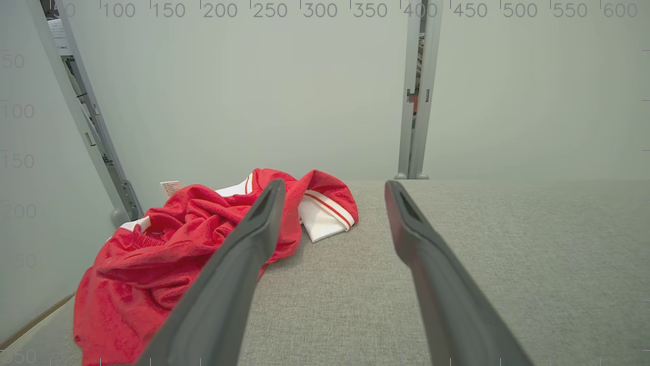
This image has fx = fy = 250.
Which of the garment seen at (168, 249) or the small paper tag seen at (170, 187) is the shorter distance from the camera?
the garment
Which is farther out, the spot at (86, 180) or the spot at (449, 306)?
the spot at (86, 180)
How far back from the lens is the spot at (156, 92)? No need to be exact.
approx. 761mm
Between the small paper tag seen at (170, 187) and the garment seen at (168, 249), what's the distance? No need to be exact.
approx. 167mm
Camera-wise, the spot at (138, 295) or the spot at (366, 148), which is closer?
the spot at (138, 295)
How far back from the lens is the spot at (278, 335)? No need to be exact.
approx. 224mm
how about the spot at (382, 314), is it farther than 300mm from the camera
no
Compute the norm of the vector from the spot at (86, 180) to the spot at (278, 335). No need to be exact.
approx. 681mm
